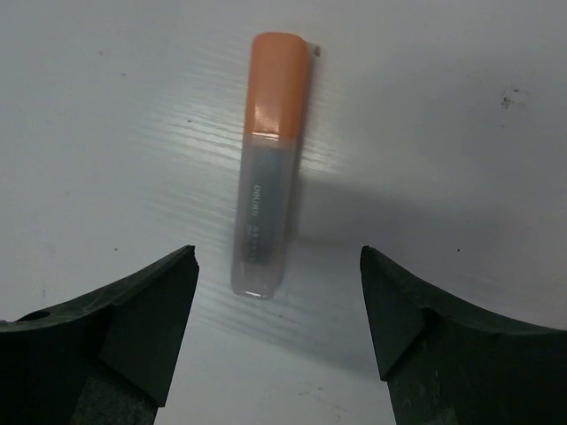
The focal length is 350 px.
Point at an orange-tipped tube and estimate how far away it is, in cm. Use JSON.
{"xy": [280, 62], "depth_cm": 13.8}
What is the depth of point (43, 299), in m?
0.203
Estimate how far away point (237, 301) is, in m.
0.179
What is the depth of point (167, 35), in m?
0.161
